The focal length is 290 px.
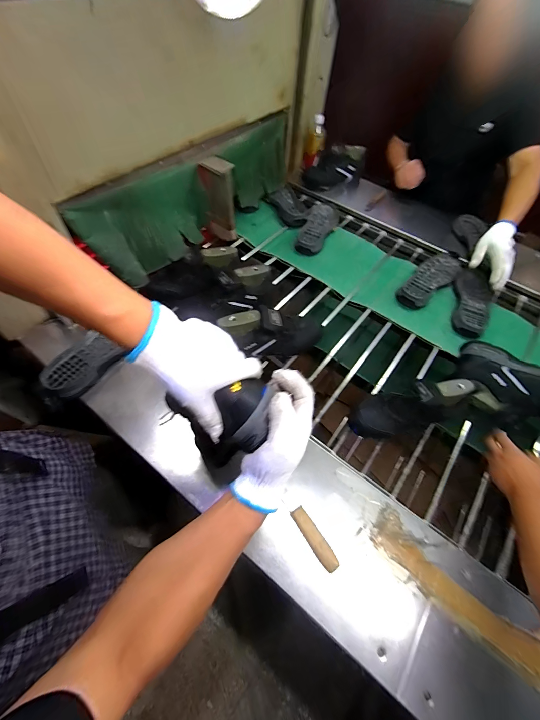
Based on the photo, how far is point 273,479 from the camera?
0.348 metres

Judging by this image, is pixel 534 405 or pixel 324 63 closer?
pixel 534 405

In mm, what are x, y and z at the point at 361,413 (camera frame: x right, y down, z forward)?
(199, 118, 642)

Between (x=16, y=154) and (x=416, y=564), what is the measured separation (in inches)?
38.06

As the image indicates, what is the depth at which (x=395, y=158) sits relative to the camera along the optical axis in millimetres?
1188

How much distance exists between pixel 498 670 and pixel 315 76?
155.0 centimetres

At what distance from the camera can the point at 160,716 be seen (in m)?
0.890

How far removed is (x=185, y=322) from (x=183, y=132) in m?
0.683

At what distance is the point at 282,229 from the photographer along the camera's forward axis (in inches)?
41.39

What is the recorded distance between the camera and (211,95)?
0.772 metres

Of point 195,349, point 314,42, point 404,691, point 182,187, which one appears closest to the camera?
point 195,349

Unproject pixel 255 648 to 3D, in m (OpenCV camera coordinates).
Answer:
(-0.047, 0.953, 0.972)

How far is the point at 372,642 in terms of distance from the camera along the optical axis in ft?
1.488

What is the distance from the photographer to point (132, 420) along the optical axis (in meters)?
0.645

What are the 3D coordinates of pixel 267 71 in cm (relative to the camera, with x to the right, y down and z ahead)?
(-0.7, -84.8, 86.7)

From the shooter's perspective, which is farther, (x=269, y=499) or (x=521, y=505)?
(x=521, y=505)

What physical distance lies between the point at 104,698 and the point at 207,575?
4.63 inches

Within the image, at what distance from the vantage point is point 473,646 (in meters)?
0.454

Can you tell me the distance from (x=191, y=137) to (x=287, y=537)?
977mm

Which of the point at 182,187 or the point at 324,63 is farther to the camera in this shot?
the point at 324,63

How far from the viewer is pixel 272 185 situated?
3.697 feet

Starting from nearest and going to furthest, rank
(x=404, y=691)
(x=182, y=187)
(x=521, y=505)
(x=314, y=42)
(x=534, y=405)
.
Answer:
(x=404, y=691), (x=521, y=505), (x=534, y=405), (x=182, y=187), (x=314, y=42)

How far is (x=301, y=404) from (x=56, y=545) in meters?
0.464
